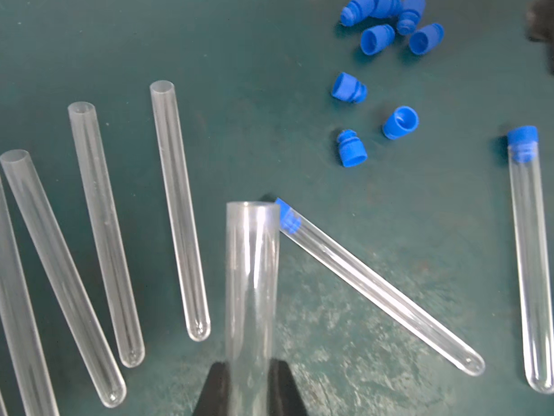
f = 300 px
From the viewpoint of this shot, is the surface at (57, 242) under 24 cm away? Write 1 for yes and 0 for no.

1

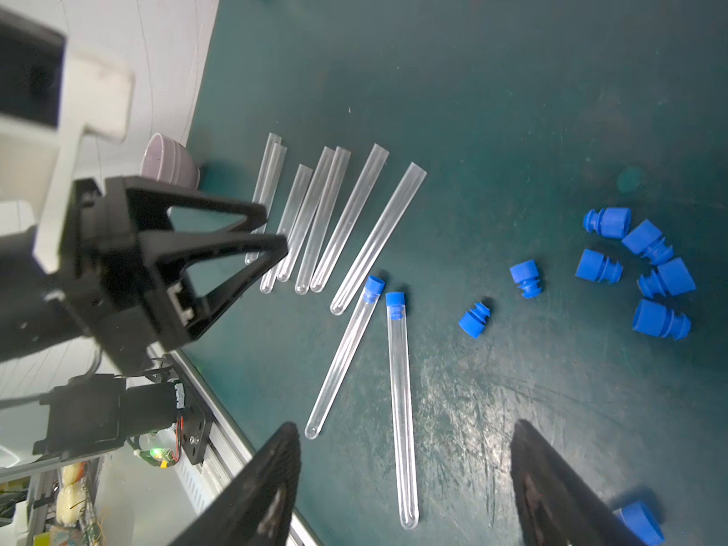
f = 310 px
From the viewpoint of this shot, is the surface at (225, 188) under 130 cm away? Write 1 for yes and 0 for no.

1

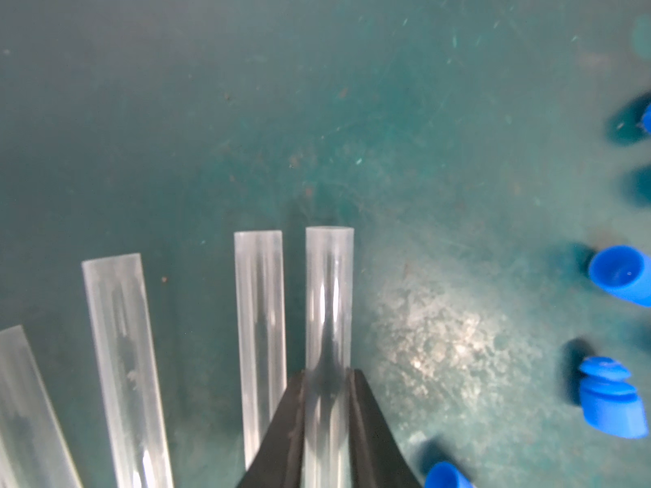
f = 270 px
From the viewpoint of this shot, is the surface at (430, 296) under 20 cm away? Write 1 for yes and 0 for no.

1

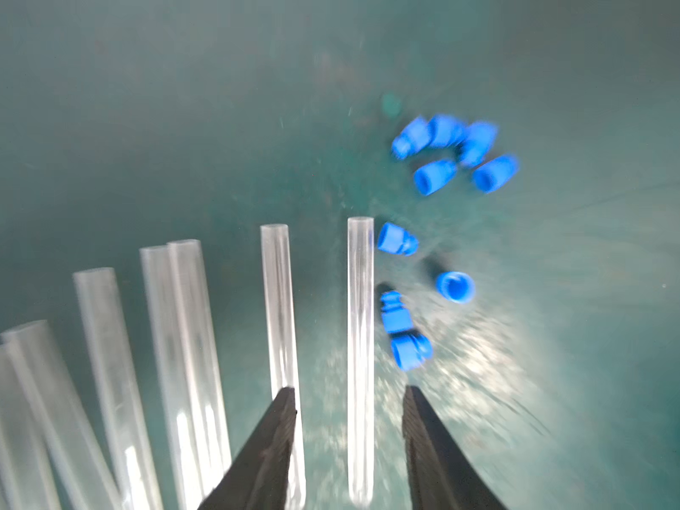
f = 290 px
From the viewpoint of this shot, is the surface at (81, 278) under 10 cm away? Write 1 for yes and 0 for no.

0

